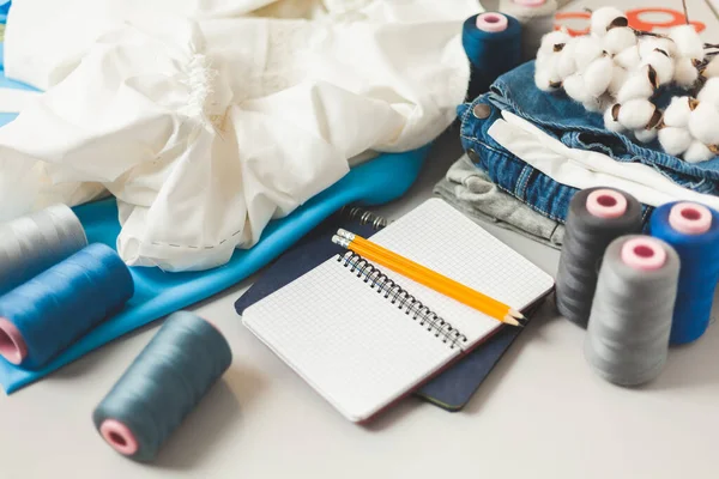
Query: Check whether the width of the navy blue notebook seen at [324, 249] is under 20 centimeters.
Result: yes
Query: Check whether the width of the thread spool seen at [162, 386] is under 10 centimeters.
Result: yes
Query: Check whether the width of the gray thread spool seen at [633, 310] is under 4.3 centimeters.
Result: no
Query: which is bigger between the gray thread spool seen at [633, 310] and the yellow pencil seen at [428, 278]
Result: yellow pencil
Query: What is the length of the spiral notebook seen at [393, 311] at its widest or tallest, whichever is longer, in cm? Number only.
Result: 21.7
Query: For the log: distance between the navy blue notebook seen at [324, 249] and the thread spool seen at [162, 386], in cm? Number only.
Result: 22.9
